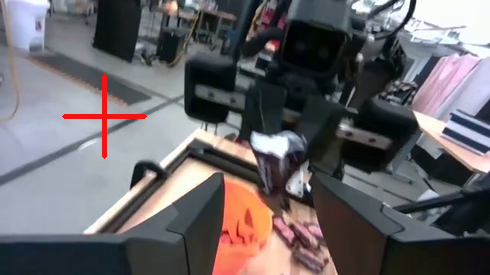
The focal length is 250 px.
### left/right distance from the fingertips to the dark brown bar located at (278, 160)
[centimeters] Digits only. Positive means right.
+0.8

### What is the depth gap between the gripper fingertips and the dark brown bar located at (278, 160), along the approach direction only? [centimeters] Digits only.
3.5

